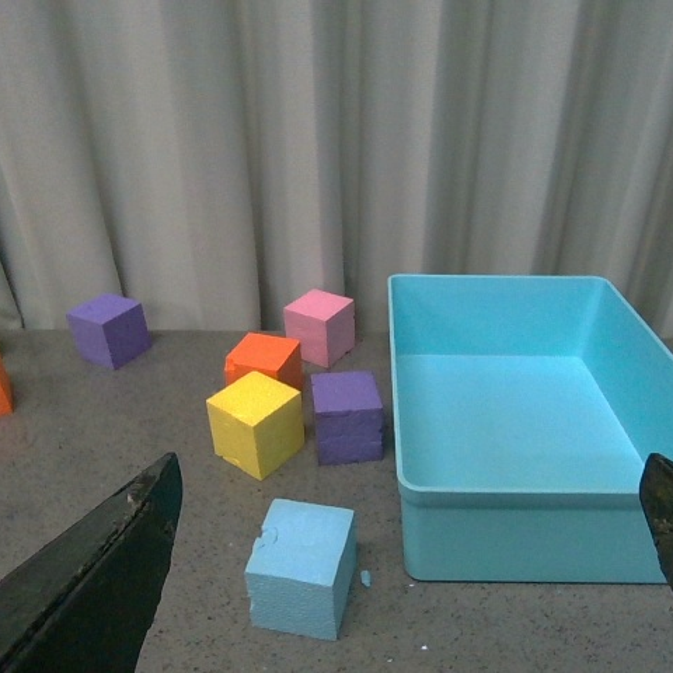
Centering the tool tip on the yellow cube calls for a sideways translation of 9 centimetres left.
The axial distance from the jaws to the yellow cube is 30 centimetres.
